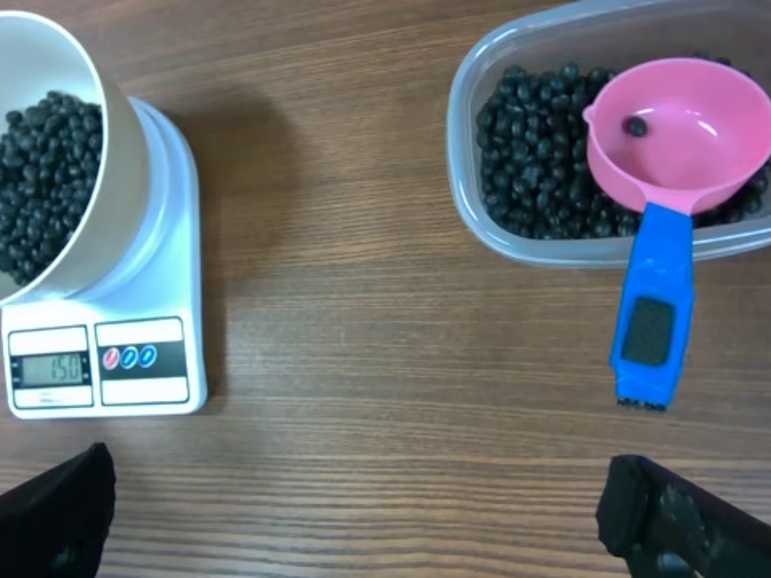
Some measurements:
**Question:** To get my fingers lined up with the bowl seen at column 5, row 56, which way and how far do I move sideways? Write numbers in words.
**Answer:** Twenty-two centimetres to the left.

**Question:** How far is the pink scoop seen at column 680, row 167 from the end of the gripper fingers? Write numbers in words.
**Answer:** Twenty-four centimetres.

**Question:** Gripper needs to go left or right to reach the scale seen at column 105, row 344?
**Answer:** Left.

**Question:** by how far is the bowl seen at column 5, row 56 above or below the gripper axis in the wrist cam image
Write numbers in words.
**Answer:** Seven centimetres up.

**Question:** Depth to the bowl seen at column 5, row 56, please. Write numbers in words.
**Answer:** Thirty-one centimetres.

